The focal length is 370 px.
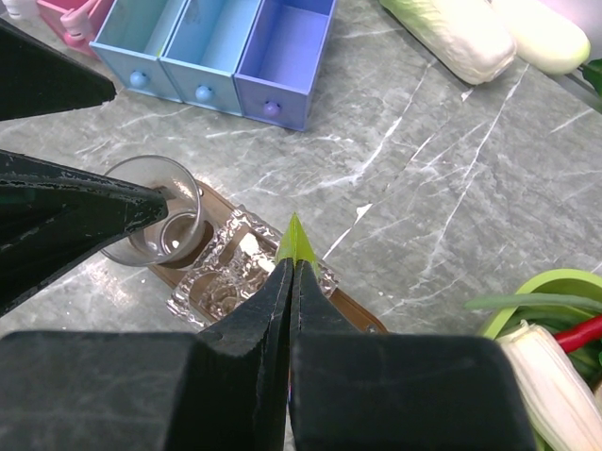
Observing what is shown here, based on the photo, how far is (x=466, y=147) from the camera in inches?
16.71

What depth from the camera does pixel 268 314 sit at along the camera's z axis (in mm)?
90

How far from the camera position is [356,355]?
1.28 inches

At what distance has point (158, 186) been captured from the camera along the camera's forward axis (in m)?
0.310

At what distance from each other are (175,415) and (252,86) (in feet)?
1.212

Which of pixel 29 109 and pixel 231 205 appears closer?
pixel 29 109

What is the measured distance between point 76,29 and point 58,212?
337mm

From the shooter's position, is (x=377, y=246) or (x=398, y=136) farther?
(x=398, y=136)

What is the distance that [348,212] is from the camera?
406 millimetres

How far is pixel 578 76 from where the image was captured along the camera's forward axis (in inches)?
17.39

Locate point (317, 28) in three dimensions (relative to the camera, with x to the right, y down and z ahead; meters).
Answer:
(0.021, -0.244, 0.456)

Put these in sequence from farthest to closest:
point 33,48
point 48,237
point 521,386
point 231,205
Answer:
1. point 231,205
2. point 521,386
3. point 33,48
4. point 48,237

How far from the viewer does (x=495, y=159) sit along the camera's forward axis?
421mm

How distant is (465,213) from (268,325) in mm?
376

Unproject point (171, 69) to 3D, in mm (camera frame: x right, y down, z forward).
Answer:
(-131, -158, 375)

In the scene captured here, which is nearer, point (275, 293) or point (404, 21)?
point (275, 293)

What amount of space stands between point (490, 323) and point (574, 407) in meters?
0.078

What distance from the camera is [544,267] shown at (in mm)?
391

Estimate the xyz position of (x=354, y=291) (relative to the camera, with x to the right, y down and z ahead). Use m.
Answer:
(0.056, 0.068, 0.387)

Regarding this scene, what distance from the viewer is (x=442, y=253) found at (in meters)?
0.396

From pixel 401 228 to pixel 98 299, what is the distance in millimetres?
328

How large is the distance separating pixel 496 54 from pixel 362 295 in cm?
29.3

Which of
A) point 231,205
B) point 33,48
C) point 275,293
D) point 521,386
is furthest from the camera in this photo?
point 231,205
